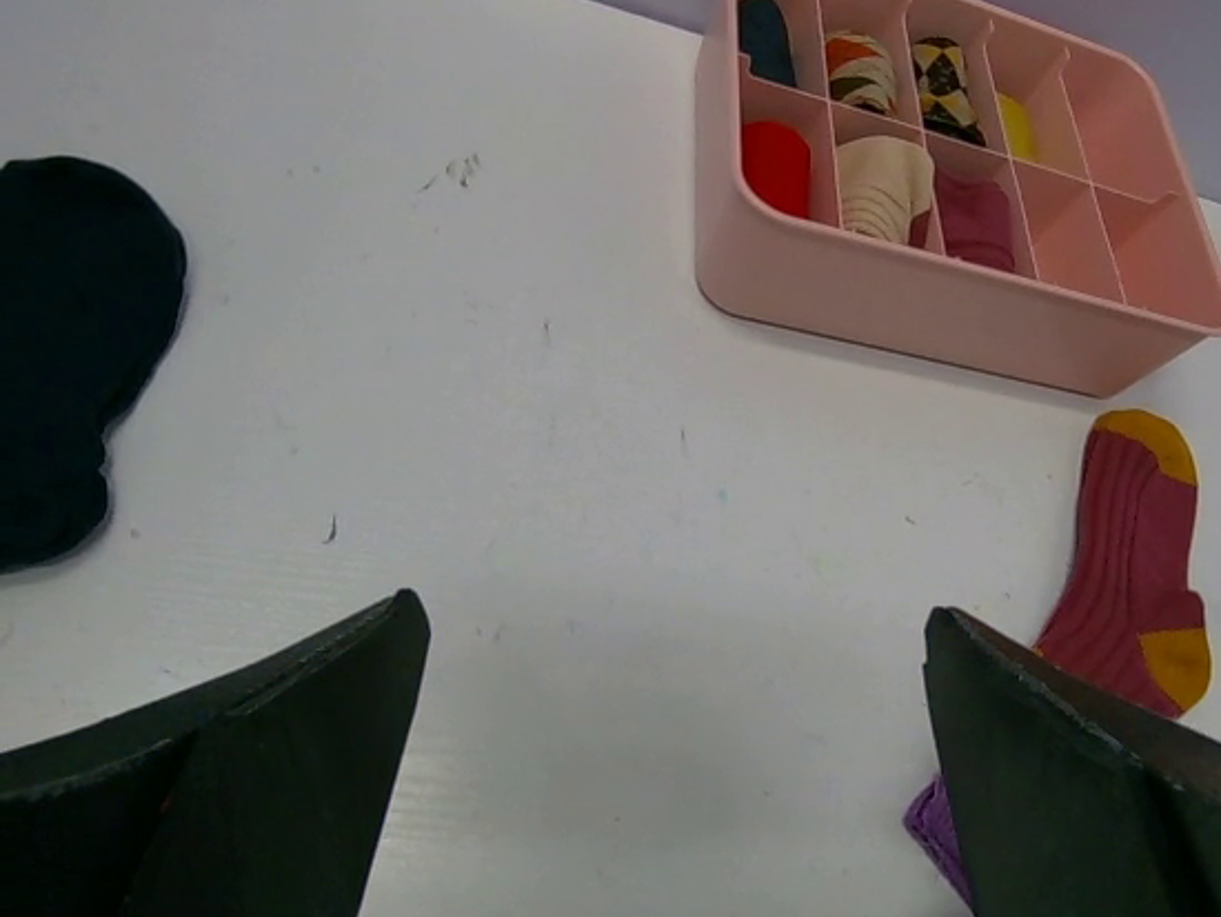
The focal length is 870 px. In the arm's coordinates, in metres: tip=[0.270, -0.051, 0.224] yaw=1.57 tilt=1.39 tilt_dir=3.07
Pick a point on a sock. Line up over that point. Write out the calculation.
Sock: at (92, 252)
Spot straight below the gripper: (500, 819)
Error right in the image ≈ -0.197 m
Error up in the image ≈ 0.209 m
Image right, in the arm's axes = (cos(yaw), sin(yaw)) = (cos(1.57), sin(1.57)) = (0.001, 1.000)
Image up, in the arm's axes = (-sin(yaw), cos(yaw)) = (-1.000, 0.001)
Move = error right × image right + error up × image up = -0.197 × (0.001, 1.000) + 0.209 × (-1.000, 0.001) = (-0.209, -0.197) m
Target = tip + move = (0.270, -0.051) + (-0.209, -0.197) = (0.061, -0.248) m
Distance to move = √((-0.209)² + (-0.197)²) = 0.287 m
Lined up to begin with (within 0.02 m)? 0.287 ≥ 0.02, so no
